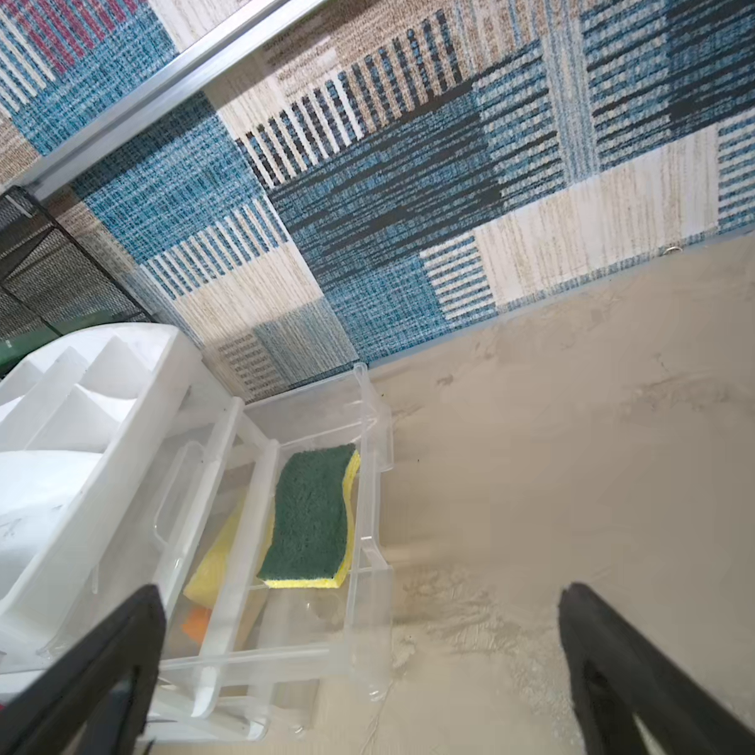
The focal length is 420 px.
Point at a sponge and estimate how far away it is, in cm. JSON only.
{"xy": [308, 559], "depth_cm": 31.9}
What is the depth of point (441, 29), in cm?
40.4
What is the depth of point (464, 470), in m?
0.420
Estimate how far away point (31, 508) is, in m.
0.313
